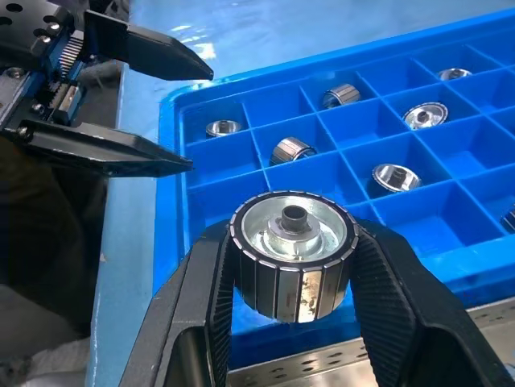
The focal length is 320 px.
Prompt: Find the true width of the metal roller seen at (294, 239).
[A] 6.2 cm
[B] 3.1 cm
[C] 12.6 cm
[D] 25.3 cm
Response: B

Prompt: Estimate depth: the metal roller seen at (294, 239).
[A] 2.4 cm
[B] 1.3 cm
[C] 8.1 cm
[D] 4.4 cm
Response: C

